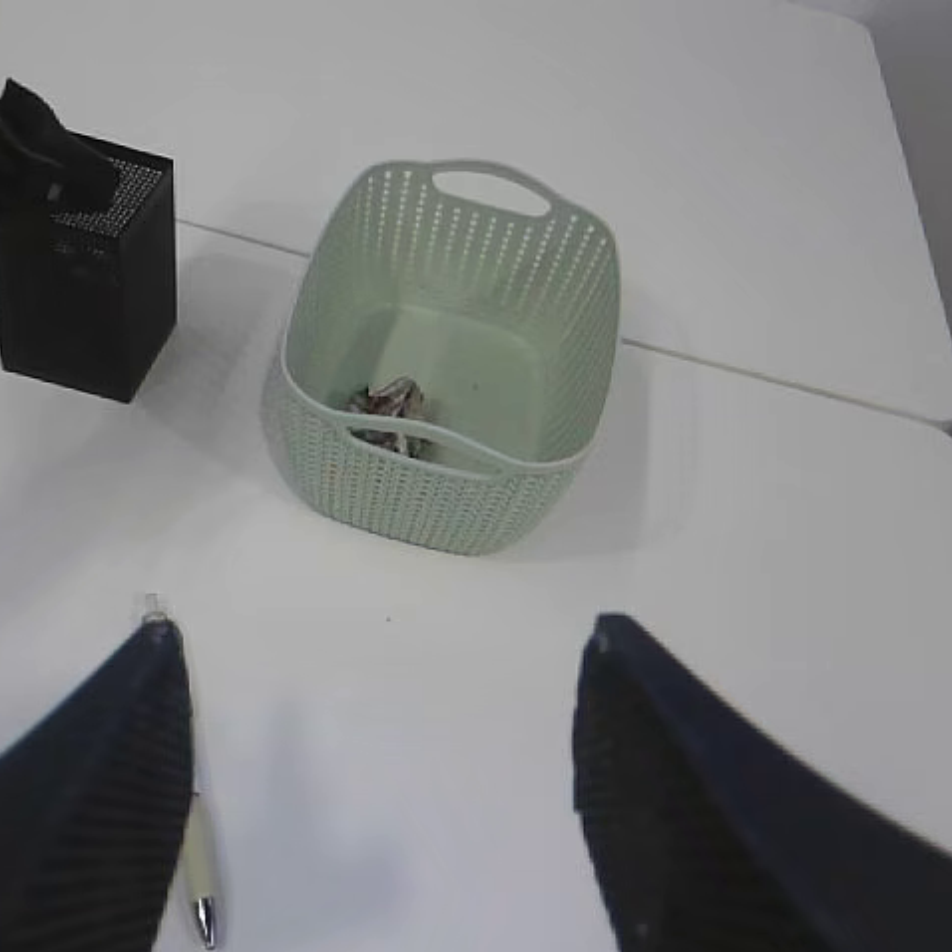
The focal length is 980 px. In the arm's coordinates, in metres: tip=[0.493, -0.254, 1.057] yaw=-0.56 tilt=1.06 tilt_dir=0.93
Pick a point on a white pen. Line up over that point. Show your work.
White pen: pixel (200, 877)
Going straight down, the gripper lands: below the picture
Offset right in the picture ≈ -0.021 m
Offset up in the picture ≈ 0.034 m
Picture right, in the arm's axes = (cos(yaw), sin(yaw)) = (cos(-0.56), sin(-0.56)) = (0.847, -0.531)
Picture up, in the arm's axes = (-sin(yaw), cos(yaw)) = (0.531, 0.847)
Move = offset right * picture right + offset up * picture up = -0.021 * (0.847, -0.531) + 0.034 * (0.531, 0.847) = (0.000, 0.040) m
Goal = tip + move = (0.493, -0.254) + (0.000, 0.040) = (0.493, -0.214) m
Length of the move = sqrt(0.000^2 + 0.040^2) = 0.040 m
Already lined up (within 0.02 m)? 0.040 >= 0.02, so no
